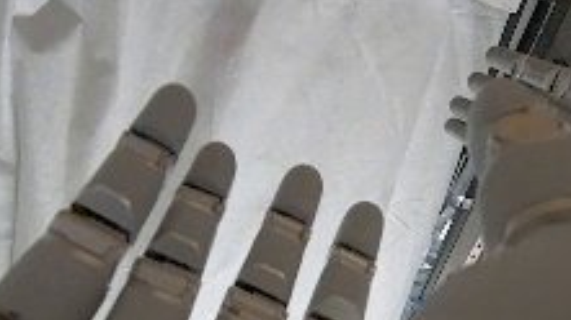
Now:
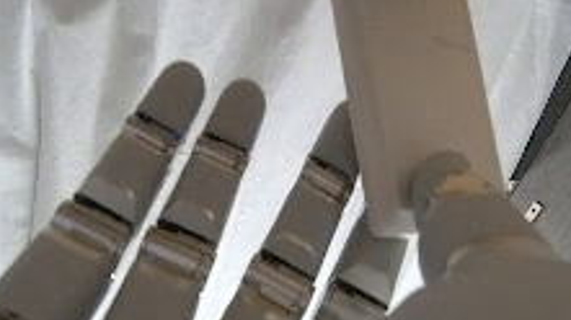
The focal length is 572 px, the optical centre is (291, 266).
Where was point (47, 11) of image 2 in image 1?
[23, 43]
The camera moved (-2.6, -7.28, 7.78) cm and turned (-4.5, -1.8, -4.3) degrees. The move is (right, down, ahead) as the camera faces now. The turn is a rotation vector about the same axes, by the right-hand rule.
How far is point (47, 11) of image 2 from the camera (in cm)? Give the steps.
Match in image 1: (23, 43)
Lens distortion: small, but non-square pixels can throw off triangulation
Depth ~ 50.6 cm
